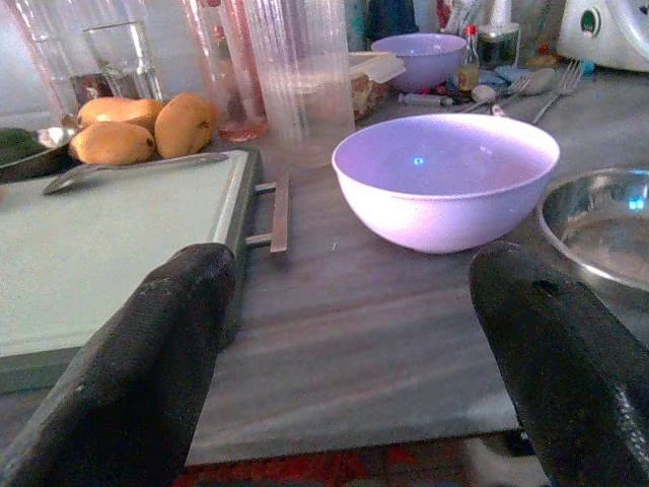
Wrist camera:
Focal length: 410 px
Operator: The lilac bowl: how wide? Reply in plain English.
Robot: I'd say 0.116 m.
